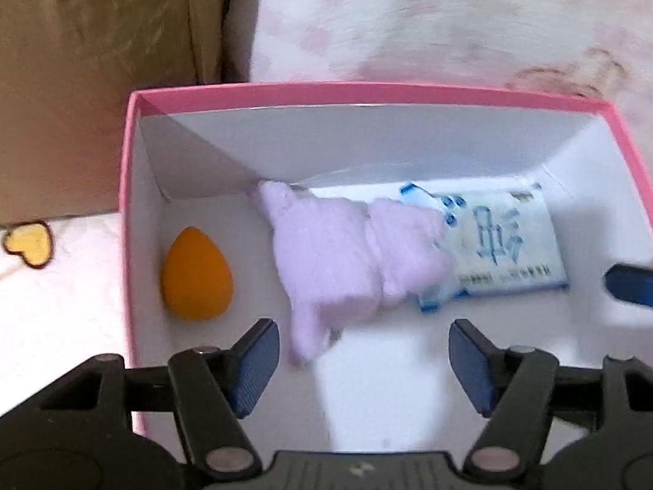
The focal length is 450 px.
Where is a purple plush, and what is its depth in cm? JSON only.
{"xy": [347, 257], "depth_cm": 24.5}
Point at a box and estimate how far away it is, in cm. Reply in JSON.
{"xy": [383, 389], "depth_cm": 25.9}
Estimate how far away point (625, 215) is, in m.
0.26
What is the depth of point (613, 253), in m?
0.27
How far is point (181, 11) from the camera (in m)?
0.17
